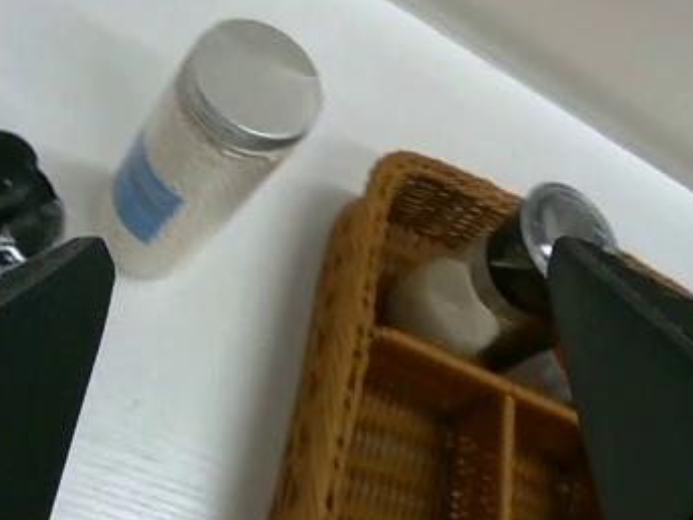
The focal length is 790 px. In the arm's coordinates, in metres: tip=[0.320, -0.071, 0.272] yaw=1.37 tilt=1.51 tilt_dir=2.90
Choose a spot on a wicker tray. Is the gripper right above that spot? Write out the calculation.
Wicker tray: pixel (436, 514)
Going straight down, the gripper lands at: (19, 514)
Error right in the image ≈ 0.210 m
Error up in the image ≈ 0.021 m
Image right, in the arm's axes = (cos(yaw), sin(yaw)) = (cos(1.37), sin(1.37)) = (0.199, 0.980)
Image up, in the arm's axes = (-sin(yaw), cos(yaw)) = (-0.980, 0.199)
Move = error right · image right + error up · image up = 0.210 · (0.199, 0.980) + 0.021 · (-0.980, 0.199) = (0.021, 0.210) m
Goal = tip + move = (0.320, -0.071) + (0.021, 0.210) = (0.341, 0.139) m
Length of the move = √(0.021² + 0.210²) = 0.211 m
Lined up (within 0.02 m)? 0.211 ≥ 0.02, so no
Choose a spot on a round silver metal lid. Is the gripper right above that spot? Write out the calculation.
Round silver metal lid: pixel (248, 85)
Going straight down, the gripper lands at: (19, 514)
Error right in the image ≈ 0.024 m
Error up in the image ≈ 0.134 m
Image right, in the arm's axes = (cos(yaw), sin(yaw)) = (cos(1.37), sin(1.37)) = (0.199, 0.980)
Image up, in the arm's axes = (-sin(yaw), cos(yaw)) = (-0.980, 0.199)
Move = error right · image right + error up · image up = 0.024 · (0.199, 0.980) + 0.134 · (-0.980, 0.199) = (-0.127, 0.050) m
Goal = tip + move = (0.320, -0.071) + (-0.127, 0.050) = (0.193, -0.021) m
Length of the move = √((-0.127)² + 0.050²) = 0.136 m
Lined up (within 0.02 m)? 0.136 ≥ 0.02, so no
